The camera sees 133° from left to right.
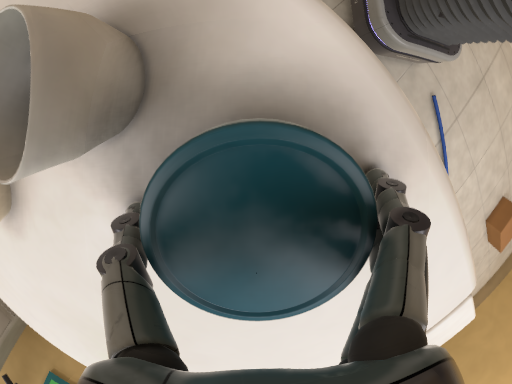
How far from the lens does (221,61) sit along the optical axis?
9.9 cm

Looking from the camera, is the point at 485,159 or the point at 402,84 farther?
the point at 485,159

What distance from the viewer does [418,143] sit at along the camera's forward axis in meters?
0.12

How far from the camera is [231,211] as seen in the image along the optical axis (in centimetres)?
7.4

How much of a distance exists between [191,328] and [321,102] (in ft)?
0.76

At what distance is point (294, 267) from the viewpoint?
85 mm

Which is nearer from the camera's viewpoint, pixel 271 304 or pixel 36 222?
pixel 271 304

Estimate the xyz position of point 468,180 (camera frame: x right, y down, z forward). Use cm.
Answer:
(147.5, -8.0, 102.3)

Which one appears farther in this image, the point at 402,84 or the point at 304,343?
the point at 402,84

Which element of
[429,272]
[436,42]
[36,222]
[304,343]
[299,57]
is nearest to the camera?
[299,57]

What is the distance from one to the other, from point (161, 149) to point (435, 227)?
0.22m

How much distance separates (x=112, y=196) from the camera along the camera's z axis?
0.425 ft

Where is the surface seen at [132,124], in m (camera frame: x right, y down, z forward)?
(-0.072, -0.039, 0.111)

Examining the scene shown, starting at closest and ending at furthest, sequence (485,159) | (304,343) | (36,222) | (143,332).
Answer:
(143,332), (36,222), (304,343), (485,159)

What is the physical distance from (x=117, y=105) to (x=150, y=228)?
57 mm

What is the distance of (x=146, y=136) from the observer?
0.11 m

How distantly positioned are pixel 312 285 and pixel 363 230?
3.4cm

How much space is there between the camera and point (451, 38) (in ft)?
1.35

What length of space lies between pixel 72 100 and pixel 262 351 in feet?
0.93

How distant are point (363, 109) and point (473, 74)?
1.57 m

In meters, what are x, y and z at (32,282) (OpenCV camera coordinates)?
(-0.331, 0.134, 0.185)

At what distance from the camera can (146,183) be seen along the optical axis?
0.13 m

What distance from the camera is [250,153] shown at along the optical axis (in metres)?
0.07
